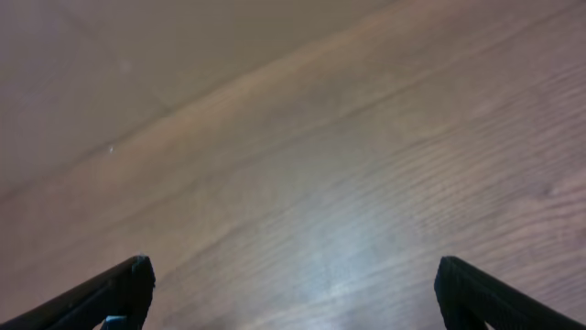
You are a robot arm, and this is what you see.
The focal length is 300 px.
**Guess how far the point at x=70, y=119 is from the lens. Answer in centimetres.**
Depth: 47.2 centimetres.

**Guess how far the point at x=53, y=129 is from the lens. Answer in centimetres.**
Depth: 47.3 centimetres.

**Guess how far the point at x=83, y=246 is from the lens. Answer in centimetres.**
Depth: 46.0 centimetres.

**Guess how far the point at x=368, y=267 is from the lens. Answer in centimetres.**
Depth: 34.6 centimetres.

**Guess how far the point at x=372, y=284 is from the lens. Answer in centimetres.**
Depth: 33.7 centimetres.

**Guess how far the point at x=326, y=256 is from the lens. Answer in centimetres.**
Depth: 36.3 centimetres.

